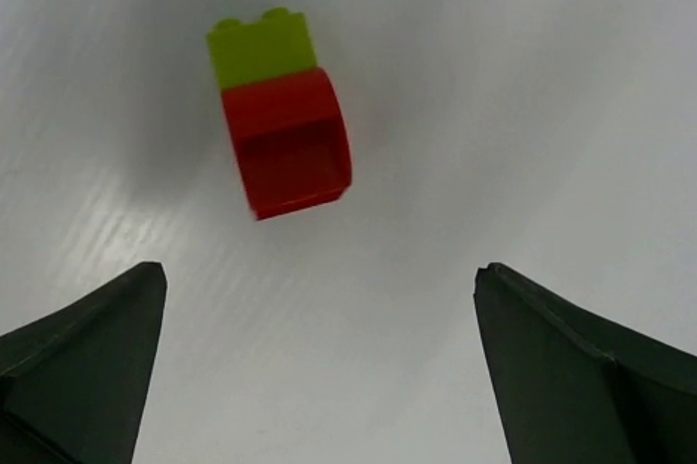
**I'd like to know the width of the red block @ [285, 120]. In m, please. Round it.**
0.03m

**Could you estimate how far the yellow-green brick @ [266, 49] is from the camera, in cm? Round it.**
18cm

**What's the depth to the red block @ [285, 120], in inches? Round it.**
6in

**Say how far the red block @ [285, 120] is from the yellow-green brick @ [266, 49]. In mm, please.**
30mm

